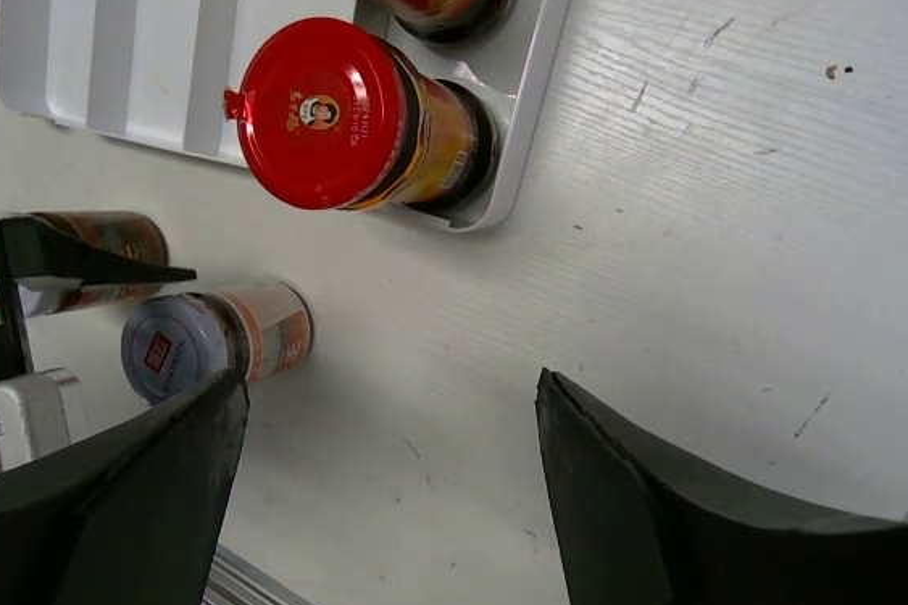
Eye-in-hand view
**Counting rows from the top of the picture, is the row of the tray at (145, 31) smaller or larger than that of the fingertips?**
Smaller.

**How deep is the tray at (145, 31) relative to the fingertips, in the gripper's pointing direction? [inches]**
12.4 inches.

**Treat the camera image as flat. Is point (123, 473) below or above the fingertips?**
Below.

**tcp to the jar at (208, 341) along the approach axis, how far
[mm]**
103 millimetres.

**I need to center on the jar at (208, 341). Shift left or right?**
Left.

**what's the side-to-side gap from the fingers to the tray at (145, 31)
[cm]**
Left: 17.2 centimetres.

